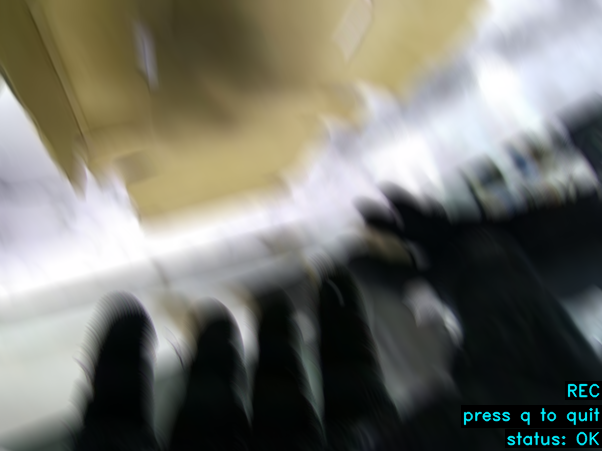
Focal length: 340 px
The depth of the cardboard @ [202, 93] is 174 mm.
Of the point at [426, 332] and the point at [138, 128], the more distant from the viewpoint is the point at [426, 332].
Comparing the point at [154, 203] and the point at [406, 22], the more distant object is the point at [154, 203].
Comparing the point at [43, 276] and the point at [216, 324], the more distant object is the point at [43, 276].
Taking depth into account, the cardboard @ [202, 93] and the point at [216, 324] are 119 mm apart.
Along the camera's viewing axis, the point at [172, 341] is 675 mm out.
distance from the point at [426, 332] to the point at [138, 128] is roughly 1155 mm
